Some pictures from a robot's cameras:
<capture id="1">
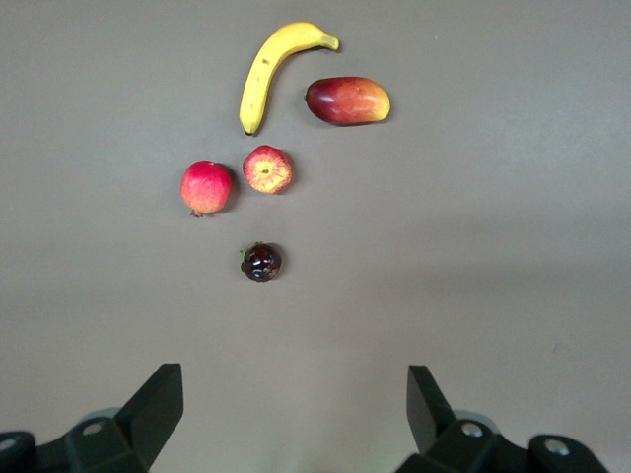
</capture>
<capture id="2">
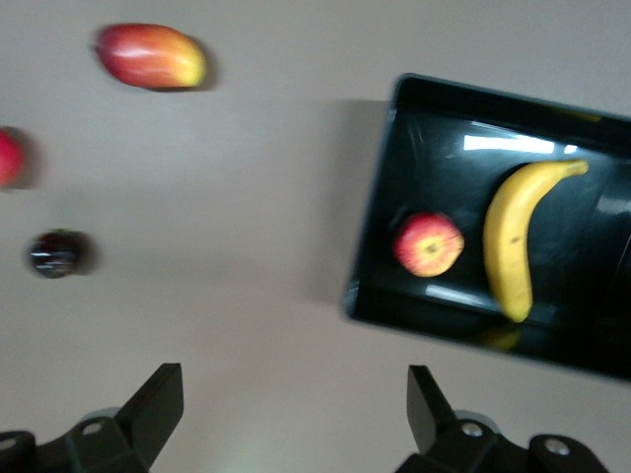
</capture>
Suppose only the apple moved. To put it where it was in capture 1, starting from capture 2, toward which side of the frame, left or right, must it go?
left

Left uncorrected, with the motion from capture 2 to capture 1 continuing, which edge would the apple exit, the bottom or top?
top

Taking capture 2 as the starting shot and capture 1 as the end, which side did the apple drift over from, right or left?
right

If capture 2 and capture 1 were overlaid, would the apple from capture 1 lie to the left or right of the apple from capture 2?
left

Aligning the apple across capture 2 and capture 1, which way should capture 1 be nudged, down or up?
down

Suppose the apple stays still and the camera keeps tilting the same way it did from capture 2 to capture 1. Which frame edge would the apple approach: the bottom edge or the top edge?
the top edge

